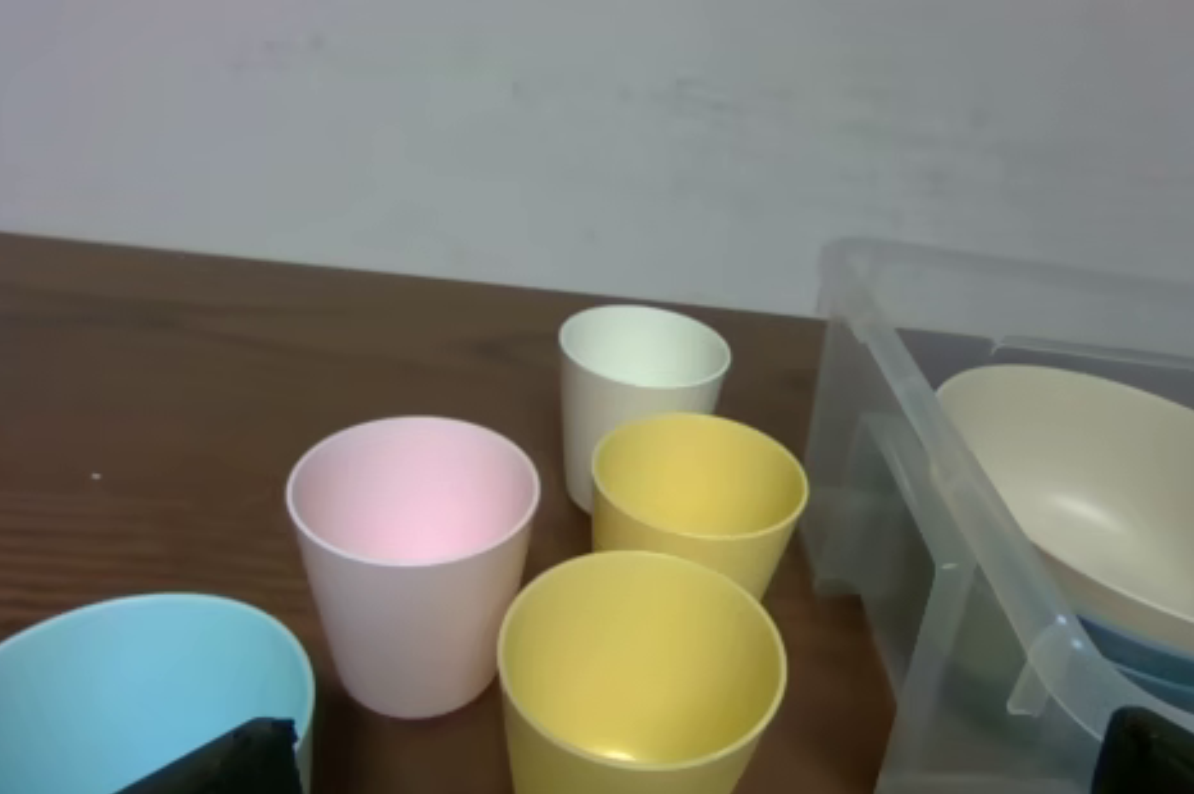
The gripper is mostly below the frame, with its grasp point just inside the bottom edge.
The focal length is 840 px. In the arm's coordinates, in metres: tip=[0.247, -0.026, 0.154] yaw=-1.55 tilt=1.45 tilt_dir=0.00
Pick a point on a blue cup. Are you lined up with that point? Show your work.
Blue cup: at (131, 677)
Spot straight below the gripper: below the image
Offset right in the image: about -0.122 m
Offset up in the image: about 0.084 m
Image right, in the arm's axes = (cos(yaw), sin(yaw)) = (cos(-1.55), sin(-1.55)) = (0.021, -1.000)
Image up, in the arm's axes = (-sin(yaw), cos(yaw)) = (1.000, 0.021)
Move = offset right * image right + offset up * image up = -0.122 * (0.021, -1.000) + 0.084 * (1.000, 0.021) = (0.081, 0.124) m
Target = tip + move = (0.247, -0.026) + (0.081, 0.124) = (0.328, 0.098) m
Length of the move = sqrt(0.081^2 + 0.124^2) = 0.148 m
Lined up (within 0.02 m)? 0.148 >= 0.02, so no
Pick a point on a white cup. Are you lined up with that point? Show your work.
White cup: at (644, 357)
Spot straight below the gripper: below the image
Offset right in the image: about -0.002 m
Offset up in the image: about 0.293 m
Image right, in the arm's axes = (cos(yaw), sin(yaw)) = (cos(-1.55), sin(-1.55)) = (0.021, -1.000)
Image up, in the arm's axes = (-sin(yaw), cos(yaw)) = (1.000, 0.021)
Move = offset right * image right + offset up * image up = -0.002 * (0.021, -1.000) + 0.293 * (1.000, 0.021) = (0.293, 0.008) m
Target = tip + move = (0.247, -0.026) + (0.293, 0.008) = (0.540, -0.018) m
Length of the move = sqrt(0.293^2 + 0.008^2) = 0.293 m
Lined up (within 0.02 m)? 0.293 >= 0.02, so no
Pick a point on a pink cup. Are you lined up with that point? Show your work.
Pink cup: at (416, 485)
Spot straight below the gripper: below the image
Offset right in the image: about -0.077 m
Offset up in the image: about 0.181 m
Image right, in the arm's axes = (cos(yaw), sin(yaw)) = (cos(-1.55), sin(-1.55)) = (0.021, -1.000)
Image up, in the arm's axes = (-sin(yaw), cos(yaw)) = (1.000, 0.021)
Move = offset right * image right + offset up * image up = -0.077 * (0.021, -1.000) + 0.181 * (1.000, 0.021) = (0.179, 0.081) m
Target = tip + move = (0.247, -0.026) + (0.179, 0.081) = (0.426, 0.055) m
Length of the move = sqrt(0.179^2 + 0.081^2) = 0.196 m
Lined up (within 0.02 m)? 0.196 >= 0.02, so no
